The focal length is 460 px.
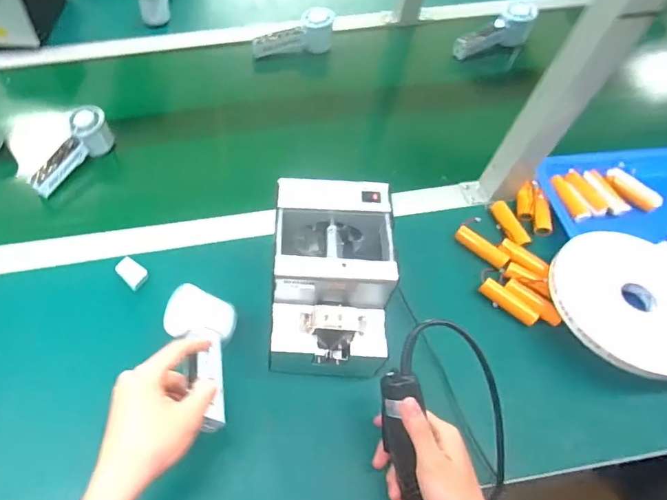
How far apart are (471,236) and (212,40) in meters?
0.59

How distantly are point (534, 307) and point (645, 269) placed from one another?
0.13 metres

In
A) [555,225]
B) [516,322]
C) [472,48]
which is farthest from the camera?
[472,48]

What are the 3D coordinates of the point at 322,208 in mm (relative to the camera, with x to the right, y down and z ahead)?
(-16, -46, 508)

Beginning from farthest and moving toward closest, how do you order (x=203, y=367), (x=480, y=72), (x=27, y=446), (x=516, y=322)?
(x=480, y=72) > (x=516, y=322) > (x=27, y=446) > (x=203, y=367)

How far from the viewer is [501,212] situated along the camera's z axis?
27.59 inches

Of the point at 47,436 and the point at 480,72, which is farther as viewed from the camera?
the point at 480,72

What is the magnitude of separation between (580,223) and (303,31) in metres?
0.55

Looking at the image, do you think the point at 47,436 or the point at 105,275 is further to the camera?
the point at 105,275

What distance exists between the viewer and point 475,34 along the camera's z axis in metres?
0.89

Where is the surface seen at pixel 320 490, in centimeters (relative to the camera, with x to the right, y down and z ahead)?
(-1.8, 25.8, 50.4)

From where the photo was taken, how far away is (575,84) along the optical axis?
0.56 meters

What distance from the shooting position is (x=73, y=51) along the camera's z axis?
806 mm

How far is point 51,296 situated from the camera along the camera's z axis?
0.55 m

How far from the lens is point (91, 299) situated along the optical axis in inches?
22.03

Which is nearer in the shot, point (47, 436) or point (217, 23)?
point (47, 436)

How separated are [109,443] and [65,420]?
7.66 inches

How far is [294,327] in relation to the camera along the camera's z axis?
49.4 centimetres

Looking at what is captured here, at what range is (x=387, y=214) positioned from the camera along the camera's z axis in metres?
0.51

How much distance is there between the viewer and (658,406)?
56.7 centimetres

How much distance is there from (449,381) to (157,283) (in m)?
0.38

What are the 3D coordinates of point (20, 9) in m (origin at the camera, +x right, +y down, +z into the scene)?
(-0.555, -0.429, 0.722)

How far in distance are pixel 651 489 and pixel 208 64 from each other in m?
1.48
